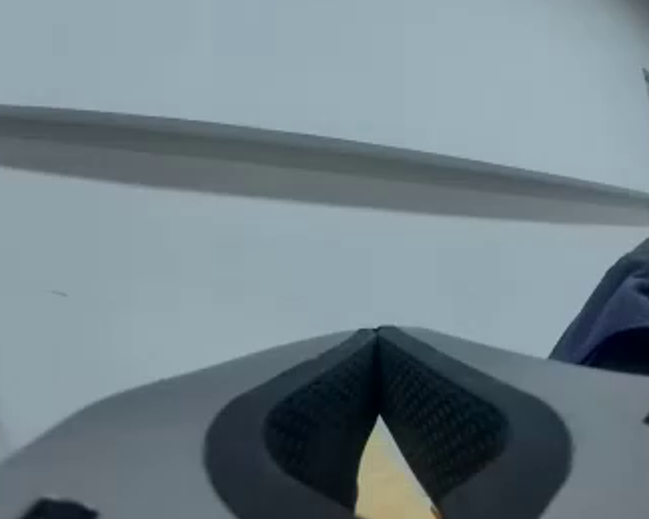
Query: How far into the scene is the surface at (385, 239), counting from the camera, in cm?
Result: 91.5 centimetres
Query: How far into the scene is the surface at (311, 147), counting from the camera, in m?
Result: 0.821 metres
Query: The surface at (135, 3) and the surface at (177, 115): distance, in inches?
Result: 14.9 inches
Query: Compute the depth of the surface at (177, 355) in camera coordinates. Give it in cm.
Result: 86.0 centimetres
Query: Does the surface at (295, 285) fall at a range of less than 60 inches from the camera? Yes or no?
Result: yes
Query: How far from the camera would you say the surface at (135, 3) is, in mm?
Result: 578 millimetres
